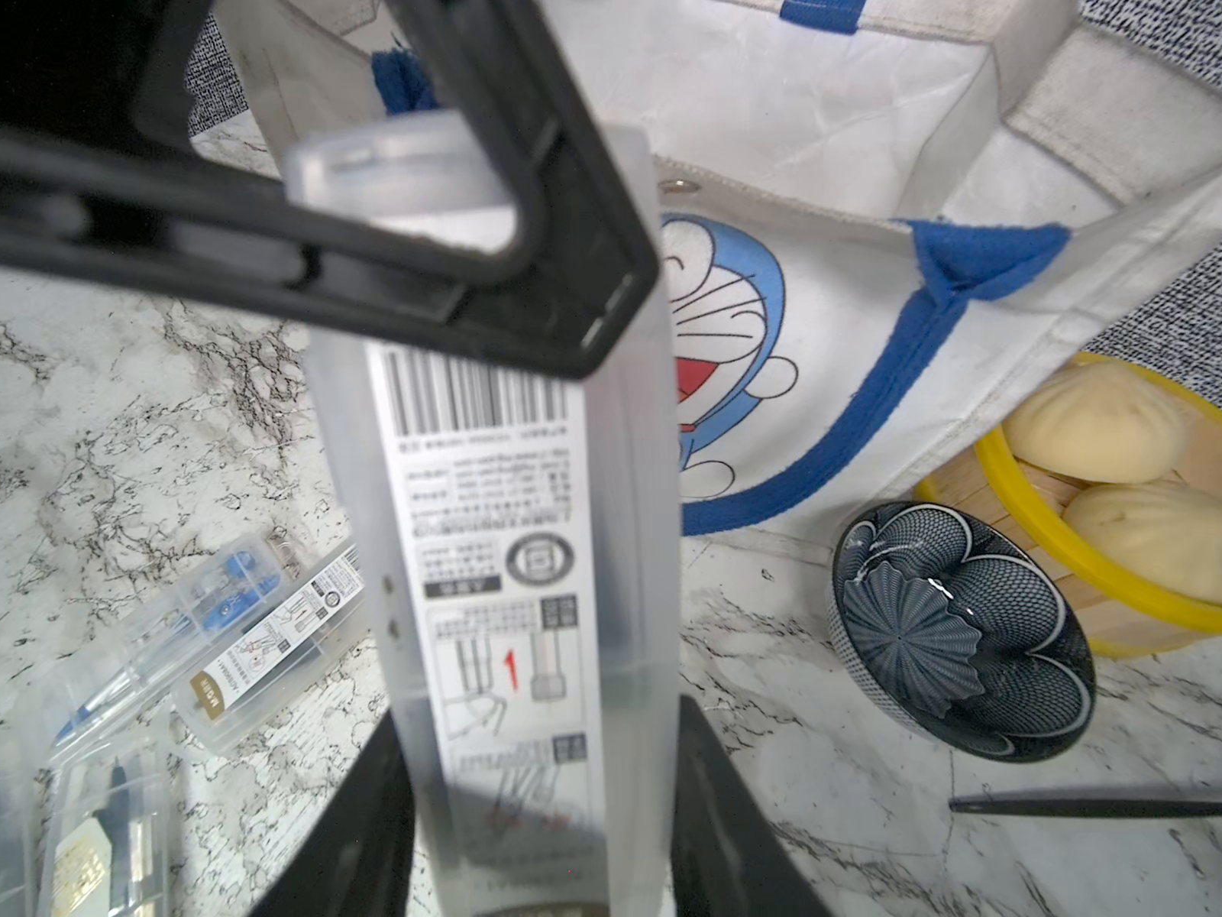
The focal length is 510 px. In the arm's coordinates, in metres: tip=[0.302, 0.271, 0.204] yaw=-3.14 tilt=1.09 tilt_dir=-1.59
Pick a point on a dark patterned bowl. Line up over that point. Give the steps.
Dark patterned bowl: at (964, 628)
Going straight down, the gripper lands at: (539, 737)
Gap right in the picture ≈ 0.239 m
Gap up in the picture ≈ 0.075 m
Picture right, in the arm's axes = (cos(yaw), sin(yaw)) = (cos(-3.14), sin(-3.14)) = (-1.000, -0.002)
Picture up, in the arm's axes = (-sin(yaw), cos(yaw)) = (0.002, -1.000)
Move = gap right × picture right + gap up × picture up = 0.239 × (-1.000, -0.002) + 0.075 × (0.002, -1.000) = (-0.239, -0.075) m
Goal = tip + move = (0.302, 0.271) + (-0.239, -0.075) = (0.063, 0.196) m
Distance to move = √((-0.239)² + (-0.075)²) = 0.250 m
Lined up to begin with (within 0.02 m)? 0.250 ≥ 0.02, so no
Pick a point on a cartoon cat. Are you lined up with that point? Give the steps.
Cartoon cat: at (727, 332)
Going straight down, the gripper lands at: (539, 737)
Gap right in the picture ≈ 0.076 m
Gap up in the picture ≈ 0.140 m
Picture right, in the arm's axes = (cos(yaw), sin(yaw)) = (cos(-3.14), sin(-3.14)) = (-1.000, -0.002)
Picture up, in the arm's axes = (-sin(yaw), cos(yaw)) = (0.002, -1.000)
Move = gap right × picture right + gap up × picture up = 0.076 × (-1.000, -0.002) + 0.140 × (0.002, -1.000) = (-0.076, -0.140) m
Goal = tip + move = (0.302, 0.271) + (-0.076, -0.140) = (0.226, 0.131) m
Distance to move = √((-0.076)² + (-0.140)²) = 0.159 m
Lined up (within 0.02 m)? 0.159 ≥ 0.02, so no
